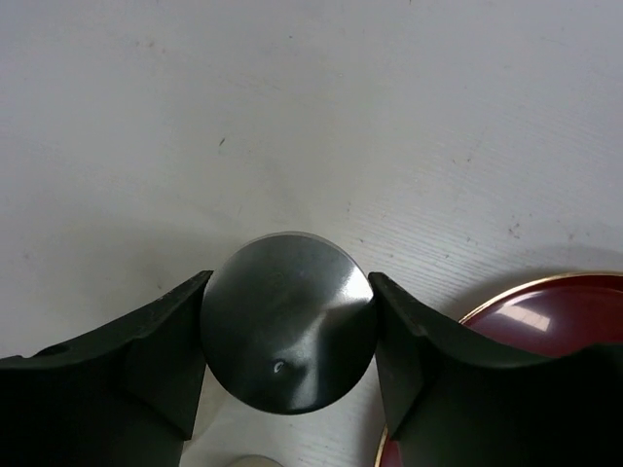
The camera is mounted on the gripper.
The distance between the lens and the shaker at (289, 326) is 5 inches.
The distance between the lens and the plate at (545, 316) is 10 inches.
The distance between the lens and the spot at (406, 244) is 11 inches.
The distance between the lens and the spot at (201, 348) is 5 inches.
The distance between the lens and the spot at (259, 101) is 11 inches.
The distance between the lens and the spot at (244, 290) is 5 inches.
